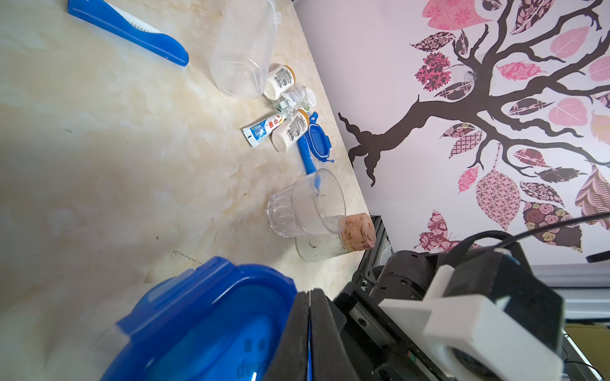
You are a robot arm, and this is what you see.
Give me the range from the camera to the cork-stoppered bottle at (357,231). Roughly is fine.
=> Around 30 centimetres.
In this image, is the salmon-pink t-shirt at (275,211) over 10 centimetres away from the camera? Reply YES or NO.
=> I can't find the salmon-pink t-shirt in this picture.
